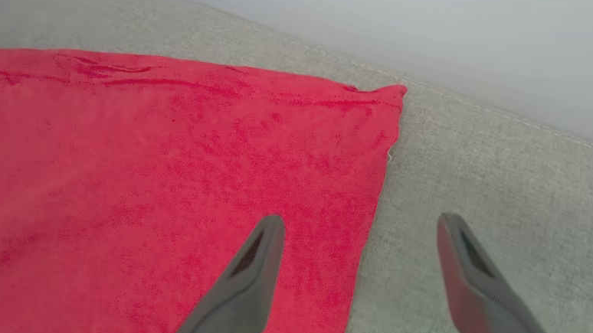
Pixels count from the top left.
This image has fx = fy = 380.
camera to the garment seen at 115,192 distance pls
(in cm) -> 25.8
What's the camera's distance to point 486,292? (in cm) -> 7.9
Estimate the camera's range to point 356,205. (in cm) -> 23.1
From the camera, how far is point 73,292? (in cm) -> 23.0
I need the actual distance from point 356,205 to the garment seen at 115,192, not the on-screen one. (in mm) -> 154
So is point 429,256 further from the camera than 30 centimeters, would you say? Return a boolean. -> false
